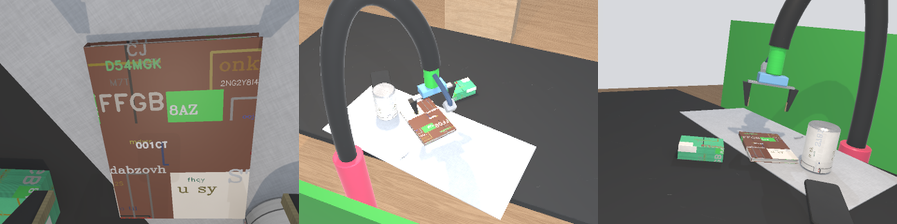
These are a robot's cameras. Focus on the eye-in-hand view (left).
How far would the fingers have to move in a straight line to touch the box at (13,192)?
I estimate 17.7 centimeters.

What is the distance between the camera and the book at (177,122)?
I'd say 21.2 centimeters.

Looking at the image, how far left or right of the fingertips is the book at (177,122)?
0.9 centimeters to the right.

